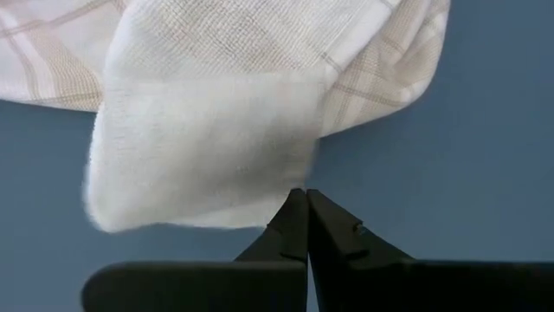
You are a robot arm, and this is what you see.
How far away from the viewer does pixel column 230, row 235 sit, in mm?
That's 173 millimeters.
Does the gap between the lens and pixel column 53, row 291 exceed 100 millimeters? Yes or no?
yes
Say the depth of pixel column 475, row 102. I need it in mm.
201 millimeters, roughly.
I'd like the distance from the camera to pixel column 48, row 76. I need it in mm.
Depth: 134 millimeters.
So is pixel column 425, row 146 further from the camera than 300 millimeters, would you say? Yes or no?
no
